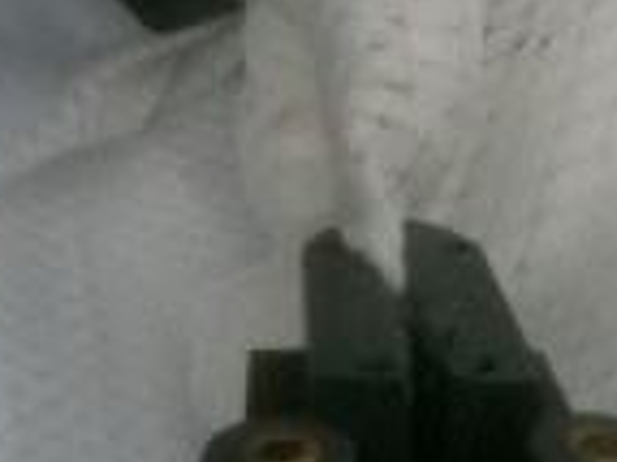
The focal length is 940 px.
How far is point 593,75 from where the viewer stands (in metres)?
0.14

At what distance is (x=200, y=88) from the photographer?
235 mm

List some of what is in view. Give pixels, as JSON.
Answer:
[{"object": "mesh", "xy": [390, 252]}]

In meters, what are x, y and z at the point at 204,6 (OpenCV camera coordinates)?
(-0.024, -0.052, 0.218)

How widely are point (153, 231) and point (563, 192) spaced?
11.3 centimetres

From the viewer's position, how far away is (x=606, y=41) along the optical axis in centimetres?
14.5

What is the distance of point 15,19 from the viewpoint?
245mm

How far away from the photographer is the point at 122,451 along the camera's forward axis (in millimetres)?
202

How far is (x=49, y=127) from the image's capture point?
226 millimetres

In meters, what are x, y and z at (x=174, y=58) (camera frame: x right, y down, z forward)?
(-0.033, -0.043, 0.232)

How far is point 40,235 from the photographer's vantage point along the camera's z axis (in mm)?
220

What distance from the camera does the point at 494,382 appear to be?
7.5cm
